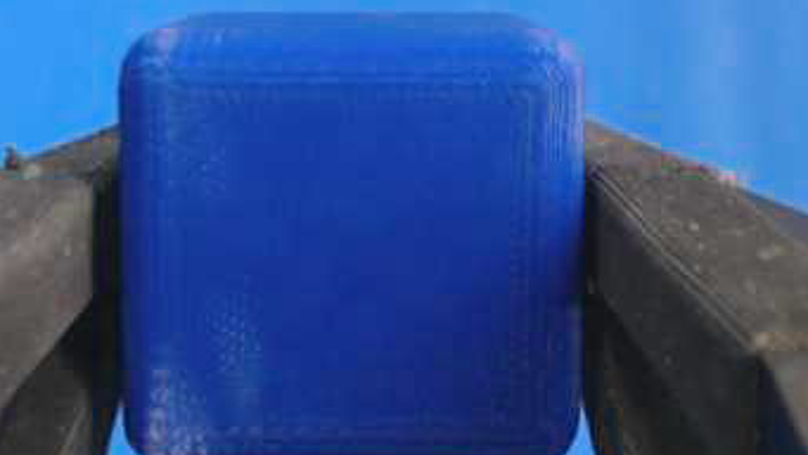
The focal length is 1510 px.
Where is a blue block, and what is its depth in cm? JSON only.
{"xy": [351, 238], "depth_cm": 13.5}
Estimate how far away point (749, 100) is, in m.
0.377
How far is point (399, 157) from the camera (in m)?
0.134
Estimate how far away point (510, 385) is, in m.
0.136
